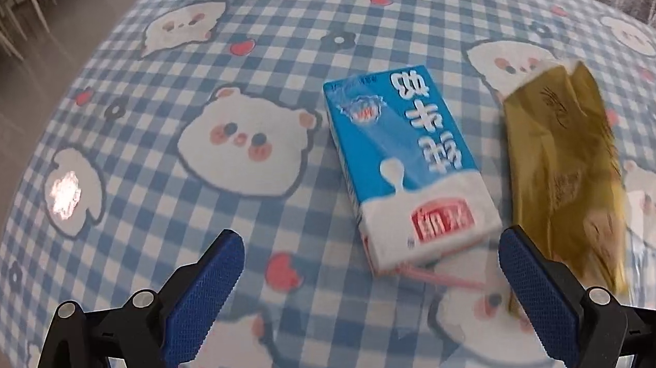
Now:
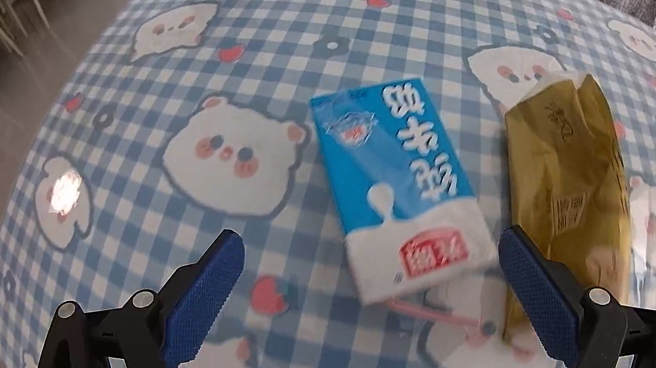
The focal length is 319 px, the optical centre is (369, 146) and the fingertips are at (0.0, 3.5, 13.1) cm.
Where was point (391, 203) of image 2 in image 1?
[401, 175]
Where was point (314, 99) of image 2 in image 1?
[327, 84]
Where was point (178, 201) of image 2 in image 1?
[193, 185]
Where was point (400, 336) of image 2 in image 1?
[412, 308]
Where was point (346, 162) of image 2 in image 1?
[359, 139]
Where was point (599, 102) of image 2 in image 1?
[591, 87]
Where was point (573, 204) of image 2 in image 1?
[569, 180]
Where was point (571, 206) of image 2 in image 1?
[568, 182]
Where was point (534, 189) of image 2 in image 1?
[532, 167]
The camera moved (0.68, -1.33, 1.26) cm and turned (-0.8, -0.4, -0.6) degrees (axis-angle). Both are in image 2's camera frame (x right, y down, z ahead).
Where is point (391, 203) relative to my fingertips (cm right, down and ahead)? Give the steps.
Match in image 1: (401, 175)
Lens distortion: small
With the camera's turn undone = (401, 175) rotated by (0.8, 0.4, 0.6) degrees = (403, 171)
Shift in y = 171 - 203 = -32 px
Pixels from centre = 171 - 146 = 25 px
Depth = (focal length * move down - pixels from centre * move ahead) / shift = (319 * (-1.33) - 25 * 1.26) / (-32) = (-424.27 - 31.5) / (-32) = -455.77 / (-32) = 14.2 cm
Right of the camera = (x - centre x) * depth / focal length = (391 - 369) * 14.2 / 319 = 1.0 cm
Down from the camera = (y - centre y) * depth / focal length = (203 - 146) * 14.2 / 319 = 2.5 cm
From the fingertips = (right, down, depth) - fingertips = (1.0, 2.5, 14.2) - (0.0, 3.5, 13.1) = (1.0, -1.0, 1.1) cm
Between the fingers? maybe
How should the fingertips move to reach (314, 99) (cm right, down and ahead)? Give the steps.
Match in image 1: (327, 84)
Lens distortion: small
With the camera's turn undone = (327, 84) rotated by (0.8, 0.4, 0.6) degrees = (330, 79)
Shift in y = 79 - 99 = -20 px
Pixels from centre = 79 - 146 = -67 px
Depth = (focal length * move down - pixels from centre * move ahead) / shift = (319 * (-1.33) - (-67) * 1.26) / (-20) = (-424.27 - (-84.42)) / (-20) = -339.85 / (-20) = 17.0 cm
Right of the camera = (x - centre x) * depth / focal length = (314 - 369) * 17.0 / 319 = -2.9 cm
Down from the camera = (y - centre y) * depth / focal length = (99 - 146) * 17.0 / 319 = -2.5 cm
From the fingertips = (right, down, depth) - fingertips = (-2.9, -2.5, 17.0) - (0.0, 3.5, 13.1) = (-2.9, -6.0, 3.9) cm
Between the fingers? no
